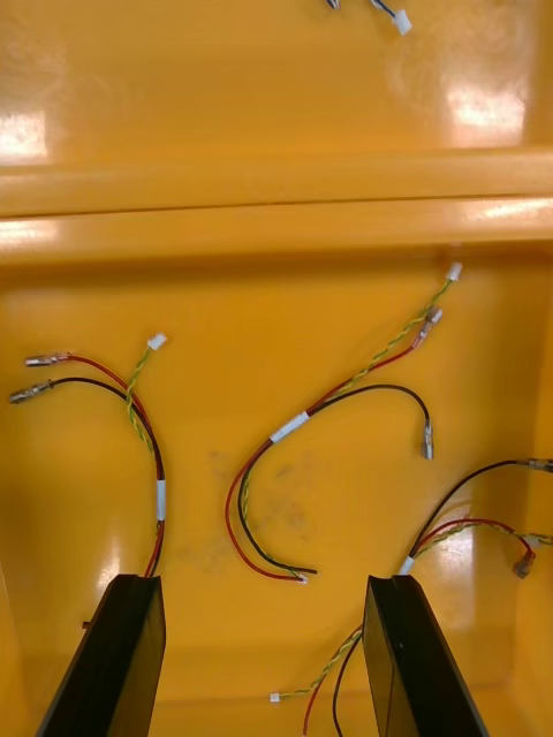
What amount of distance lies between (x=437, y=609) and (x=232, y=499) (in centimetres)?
14.5

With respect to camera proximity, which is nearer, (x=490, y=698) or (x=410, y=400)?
(x=410, y=400)

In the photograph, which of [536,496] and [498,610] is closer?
[536,496]

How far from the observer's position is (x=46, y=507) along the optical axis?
0.25 meters

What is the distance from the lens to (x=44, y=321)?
22.2 centimetres

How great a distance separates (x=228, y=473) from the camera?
0.801 ft

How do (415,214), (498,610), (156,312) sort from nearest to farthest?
(415,214) < (156,312) < (498,610)

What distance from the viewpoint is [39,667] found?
0.893 ft

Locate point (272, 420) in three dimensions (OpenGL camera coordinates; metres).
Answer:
(0.003, -0.028, -0.238)

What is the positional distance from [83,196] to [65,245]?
0.02 m

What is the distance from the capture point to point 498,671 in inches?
11.18

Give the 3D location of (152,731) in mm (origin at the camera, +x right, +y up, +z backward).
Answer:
(-68, -217, -268)

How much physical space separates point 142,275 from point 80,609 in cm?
19.7

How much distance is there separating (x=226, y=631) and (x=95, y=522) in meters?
0.10

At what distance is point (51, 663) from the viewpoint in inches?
10.70

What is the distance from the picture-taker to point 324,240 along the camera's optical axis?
155 mm

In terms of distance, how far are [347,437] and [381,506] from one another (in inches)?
1.84

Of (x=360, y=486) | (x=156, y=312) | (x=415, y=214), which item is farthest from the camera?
(x=360, y=486)

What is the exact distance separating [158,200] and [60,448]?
14.9 centimetres

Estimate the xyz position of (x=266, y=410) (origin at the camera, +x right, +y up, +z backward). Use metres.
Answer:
(0.000, -0.022, -0.236)

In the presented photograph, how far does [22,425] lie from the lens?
0.767 ft

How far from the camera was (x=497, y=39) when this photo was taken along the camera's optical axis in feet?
0.65

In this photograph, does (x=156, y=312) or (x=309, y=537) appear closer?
(x=156, y=312)
